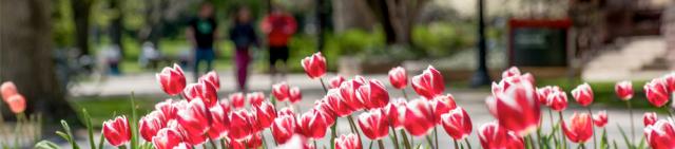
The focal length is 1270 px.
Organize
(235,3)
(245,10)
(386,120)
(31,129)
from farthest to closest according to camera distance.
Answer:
(235,3) > (245,10) > (31,129) > (386,120)

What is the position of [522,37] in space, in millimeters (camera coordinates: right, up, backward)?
(3295, 657, -22656)

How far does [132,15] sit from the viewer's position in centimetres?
6372

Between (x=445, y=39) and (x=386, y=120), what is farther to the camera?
(x=445, y=39)

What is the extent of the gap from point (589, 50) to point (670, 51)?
33.0 ft

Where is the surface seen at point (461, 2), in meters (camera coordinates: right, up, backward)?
(4.30, 2.49, -44.16)

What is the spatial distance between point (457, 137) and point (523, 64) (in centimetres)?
1991

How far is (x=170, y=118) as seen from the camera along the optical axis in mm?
3686

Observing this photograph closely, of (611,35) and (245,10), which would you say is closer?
(245,10)

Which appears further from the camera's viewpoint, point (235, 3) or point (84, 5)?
point (235, 3)

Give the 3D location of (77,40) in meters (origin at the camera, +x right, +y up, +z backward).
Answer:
(-10.08, 1.31, -49.38)

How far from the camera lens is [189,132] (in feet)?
10.1

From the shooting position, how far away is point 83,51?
49594 millimetres

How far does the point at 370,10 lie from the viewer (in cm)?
3375

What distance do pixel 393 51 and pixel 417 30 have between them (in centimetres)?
416

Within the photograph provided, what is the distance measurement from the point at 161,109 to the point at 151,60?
40.9 meters

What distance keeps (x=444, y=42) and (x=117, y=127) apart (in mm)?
30684

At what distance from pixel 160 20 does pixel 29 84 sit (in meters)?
39.7

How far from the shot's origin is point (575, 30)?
3234cm

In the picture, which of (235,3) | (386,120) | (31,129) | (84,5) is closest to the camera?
(386,120)

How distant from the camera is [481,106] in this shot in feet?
55.8

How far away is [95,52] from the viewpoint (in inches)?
2685

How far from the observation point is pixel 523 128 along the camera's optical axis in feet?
6.88
